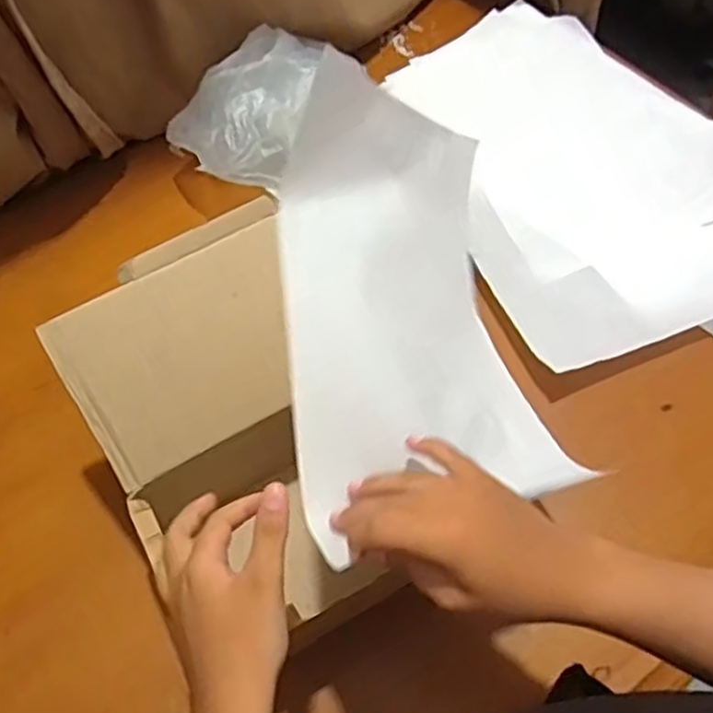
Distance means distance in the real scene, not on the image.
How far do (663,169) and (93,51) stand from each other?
580mm

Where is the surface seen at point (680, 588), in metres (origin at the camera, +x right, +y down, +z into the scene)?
(0.170, 0.122, 0.389)

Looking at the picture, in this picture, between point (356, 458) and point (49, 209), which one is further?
point (49, 209)

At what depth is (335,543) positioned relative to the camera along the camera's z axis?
0.43m

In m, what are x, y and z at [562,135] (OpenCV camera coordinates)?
(0.214, -0.229, 0.767)

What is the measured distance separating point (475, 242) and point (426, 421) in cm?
29.6

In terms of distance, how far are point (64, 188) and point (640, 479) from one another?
26.35 inches

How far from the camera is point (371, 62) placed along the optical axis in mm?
884

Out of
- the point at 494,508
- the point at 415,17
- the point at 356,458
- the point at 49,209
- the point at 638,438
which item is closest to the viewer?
the point at 494,508

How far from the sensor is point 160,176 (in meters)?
0.82

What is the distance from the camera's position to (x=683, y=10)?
1705 millimetres

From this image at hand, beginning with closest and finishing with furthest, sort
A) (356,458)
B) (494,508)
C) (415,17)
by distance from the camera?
(494,508)
(356,458)
(415,17)

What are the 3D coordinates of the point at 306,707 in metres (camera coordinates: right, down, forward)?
(-0.038, 0.265, 0.557)

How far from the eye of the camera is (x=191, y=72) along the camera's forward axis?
2.628 ft

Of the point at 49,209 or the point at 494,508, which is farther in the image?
the point at 49,209

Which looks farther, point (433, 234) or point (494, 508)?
point (433, 234)

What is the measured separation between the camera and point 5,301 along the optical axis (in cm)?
75.8

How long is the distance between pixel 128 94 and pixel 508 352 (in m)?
0.48

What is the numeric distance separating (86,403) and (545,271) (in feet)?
1.43

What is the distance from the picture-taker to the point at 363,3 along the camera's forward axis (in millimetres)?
847

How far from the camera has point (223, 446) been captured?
56.9cm

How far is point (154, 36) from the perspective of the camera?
74.5 centimetres

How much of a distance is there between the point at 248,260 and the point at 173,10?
13.20 inches
